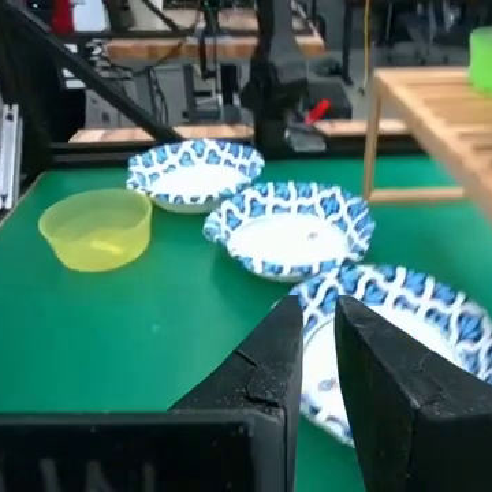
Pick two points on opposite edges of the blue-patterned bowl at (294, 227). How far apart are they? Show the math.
Physical size ≈ 17.9 cm
Opposite edges: (204, 231), (372, 231)
Size in the image = 372 − 204 = 168 px
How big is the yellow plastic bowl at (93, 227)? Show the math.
Physical size ≈ 11.9 cm
Opposite edges: (40, 230), (149, 230)
Size in the image = 149 − 40 = 109 px
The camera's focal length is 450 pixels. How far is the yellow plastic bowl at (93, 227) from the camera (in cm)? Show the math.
Depth = focal length × physical size / size in the image = 450 × 11.9 / 109 = 49.1 cm
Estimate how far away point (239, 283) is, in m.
0.47
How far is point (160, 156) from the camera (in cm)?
66.3
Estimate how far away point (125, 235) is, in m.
0.48
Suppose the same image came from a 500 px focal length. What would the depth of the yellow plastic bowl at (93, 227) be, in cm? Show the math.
Depth = focal length × physical size / size in the image = 500 × 11.9 / 109 = 54.6 cm
